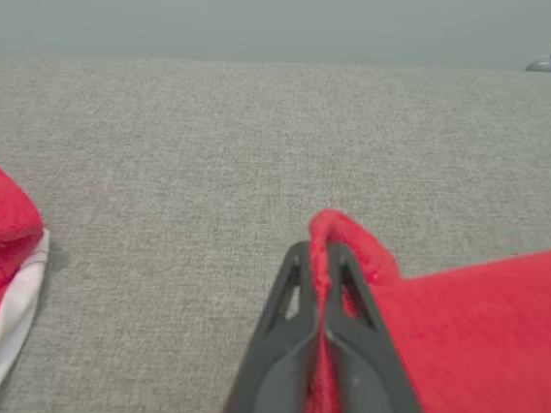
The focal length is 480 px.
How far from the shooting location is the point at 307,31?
53.9cm

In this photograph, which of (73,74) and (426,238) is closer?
(426,238)

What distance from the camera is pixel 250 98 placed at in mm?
262

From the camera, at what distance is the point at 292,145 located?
222 mm

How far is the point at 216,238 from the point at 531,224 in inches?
4.82

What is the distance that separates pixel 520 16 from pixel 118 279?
534 mm

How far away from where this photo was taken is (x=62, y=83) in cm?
27.4

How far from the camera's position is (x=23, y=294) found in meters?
0.152

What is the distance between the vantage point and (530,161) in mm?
208

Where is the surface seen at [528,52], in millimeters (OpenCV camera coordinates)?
(302, -185, 541)

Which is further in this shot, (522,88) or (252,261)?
(522,88)

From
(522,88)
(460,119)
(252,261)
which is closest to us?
(252,261)

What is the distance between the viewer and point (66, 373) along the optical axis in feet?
0.465

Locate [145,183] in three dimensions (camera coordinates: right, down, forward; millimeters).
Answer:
(-53, -9, 202)

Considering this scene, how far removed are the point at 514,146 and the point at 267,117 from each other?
4.81 inches

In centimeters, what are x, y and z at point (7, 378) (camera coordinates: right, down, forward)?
(-7.6, 4.9, 14.2)

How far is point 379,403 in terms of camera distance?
6.5cm

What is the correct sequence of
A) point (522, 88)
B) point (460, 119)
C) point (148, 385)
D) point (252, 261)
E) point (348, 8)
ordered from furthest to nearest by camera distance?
point (348, 8)
point (522, 88)
point (460, 119)
point (252, 261)
point (148, 385)

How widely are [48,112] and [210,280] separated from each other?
143mm

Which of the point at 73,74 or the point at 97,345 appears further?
the point at 73,74

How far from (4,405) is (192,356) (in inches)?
2.03

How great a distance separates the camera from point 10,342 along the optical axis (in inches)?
5.68

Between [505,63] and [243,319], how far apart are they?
0.535 m
